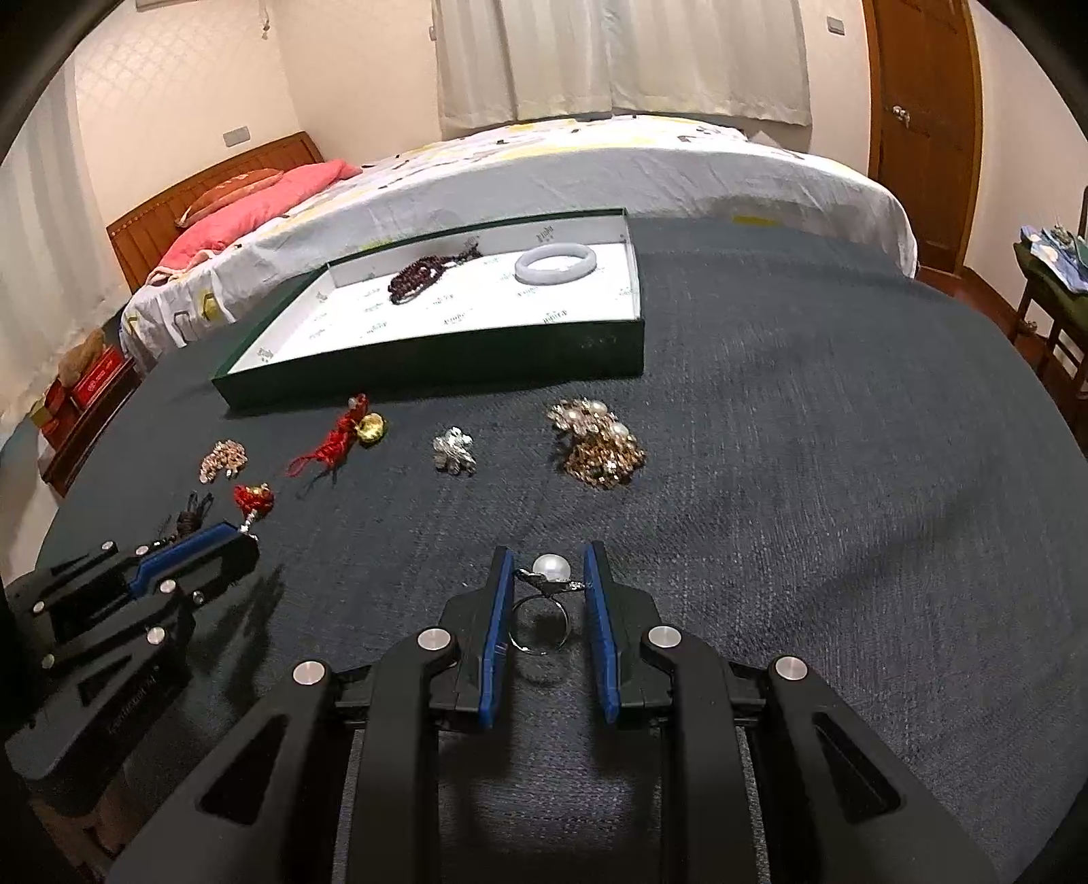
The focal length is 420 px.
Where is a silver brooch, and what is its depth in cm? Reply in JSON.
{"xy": [451, 446], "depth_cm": 18.7}
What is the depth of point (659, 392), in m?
0.200
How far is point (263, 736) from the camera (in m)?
0.046
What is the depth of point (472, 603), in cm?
9.3
